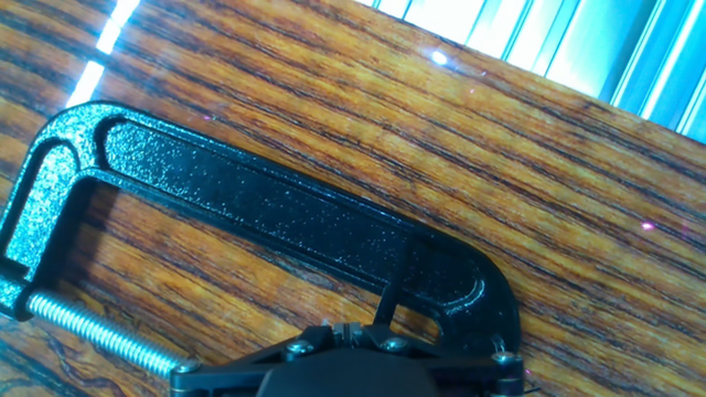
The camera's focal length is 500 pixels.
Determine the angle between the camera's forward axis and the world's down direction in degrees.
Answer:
5 degrees
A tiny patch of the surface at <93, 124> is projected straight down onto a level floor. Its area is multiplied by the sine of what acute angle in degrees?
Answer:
86 degrees
